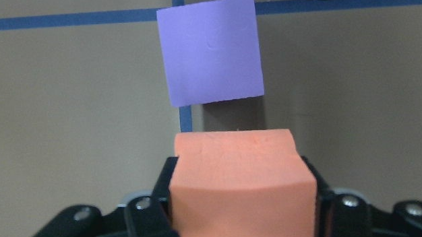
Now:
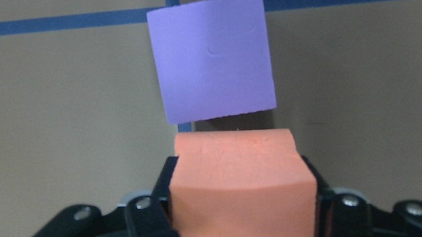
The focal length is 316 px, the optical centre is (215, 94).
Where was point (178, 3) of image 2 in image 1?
[183, 3]
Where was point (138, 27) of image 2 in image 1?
[148, 24]
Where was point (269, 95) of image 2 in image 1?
[258, 84]
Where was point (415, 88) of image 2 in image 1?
[391, 85]
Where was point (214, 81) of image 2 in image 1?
[211, 71]
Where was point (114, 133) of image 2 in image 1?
[122, 118]
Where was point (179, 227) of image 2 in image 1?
on the gripper
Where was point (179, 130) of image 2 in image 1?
[181, 117]
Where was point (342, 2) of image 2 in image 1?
[328, 7]
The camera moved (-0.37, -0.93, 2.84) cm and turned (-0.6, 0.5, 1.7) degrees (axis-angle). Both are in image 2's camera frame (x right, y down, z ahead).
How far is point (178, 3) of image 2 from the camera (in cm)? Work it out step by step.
Match in image 1: (183, 3)
Lens distortion: small
With the camera's turn undone = (183, 3) rotated by (0.6, -0.5, -1.7) degrees = (177, 0)
Parallax in y = 0 − 3 = -3 px, too small to triangulate
Estimated depth ≈ 21.7 cm
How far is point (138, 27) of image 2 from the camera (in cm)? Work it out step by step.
Match in image 1: (148, 24)
Lens distortion: small
With the camera's turn undone = (148, 24) rotated by (0.6, -0.5, -1.7) degrees = (143, 22)
Parallax in x = 143 − 138 = 5 px, too small to triangulate
Estimated depth ≈ 22.2 cm
